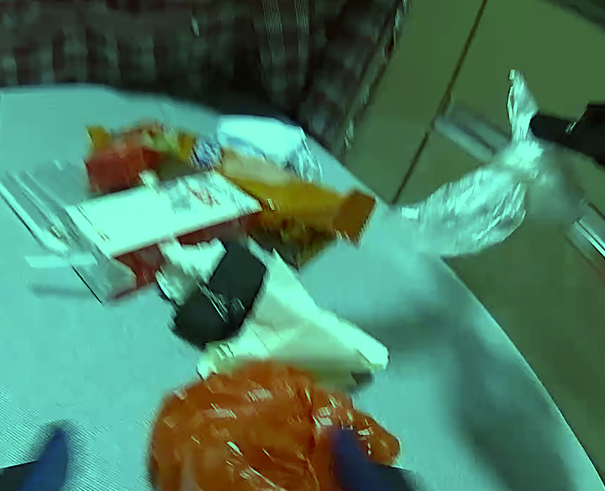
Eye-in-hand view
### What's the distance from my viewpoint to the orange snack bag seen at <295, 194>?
33.8 centimeters

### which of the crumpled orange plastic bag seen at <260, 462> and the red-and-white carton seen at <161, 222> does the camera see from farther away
The red-and-white carton

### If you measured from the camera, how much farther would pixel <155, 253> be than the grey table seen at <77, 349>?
4.0 centimeters

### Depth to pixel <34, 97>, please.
42.3 centimeters

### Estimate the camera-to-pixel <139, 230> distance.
22.9 centimeters

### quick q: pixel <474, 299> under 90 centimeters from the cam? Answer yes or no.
Yes

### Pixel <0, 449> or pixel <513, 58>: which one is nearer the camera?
Pixel <0, 449>

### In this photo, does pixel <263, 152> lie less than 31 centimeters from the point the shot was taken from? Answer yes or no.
No

